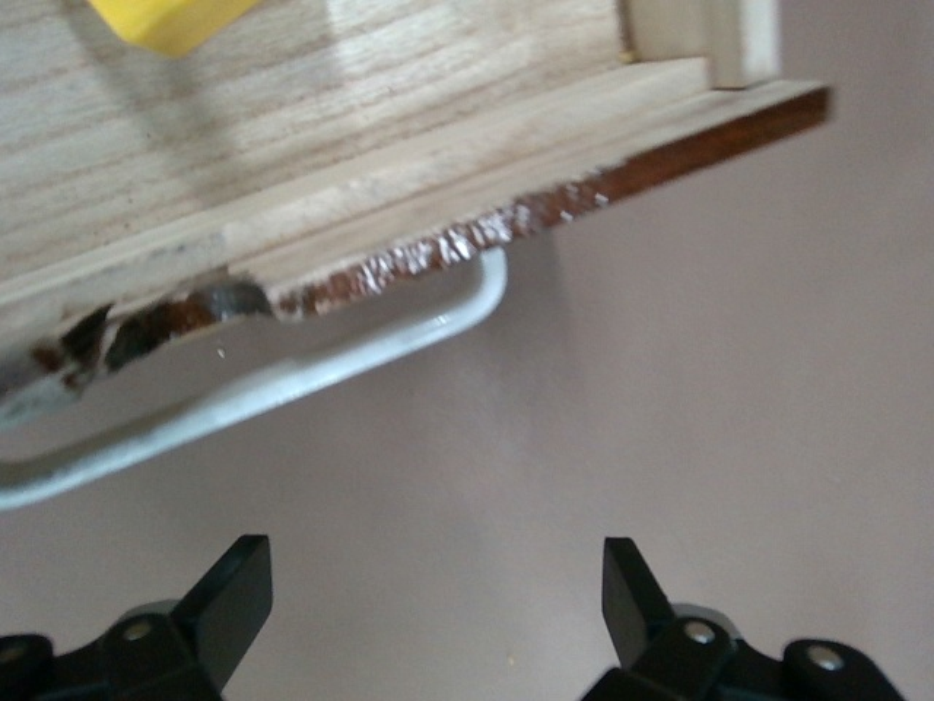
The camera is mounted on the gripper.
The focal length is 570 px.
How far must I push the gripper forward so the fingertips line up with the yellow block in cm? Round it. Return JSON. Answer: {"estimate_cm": 1}
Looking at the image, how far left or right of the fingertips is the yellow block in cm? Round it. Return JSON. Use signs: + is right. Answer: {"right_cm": -8}
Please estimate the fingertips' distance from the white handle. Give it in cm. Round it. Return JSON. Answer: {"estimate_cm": 12}
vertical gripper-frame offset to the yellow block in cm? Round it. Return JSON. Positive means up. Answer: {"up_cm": 16}
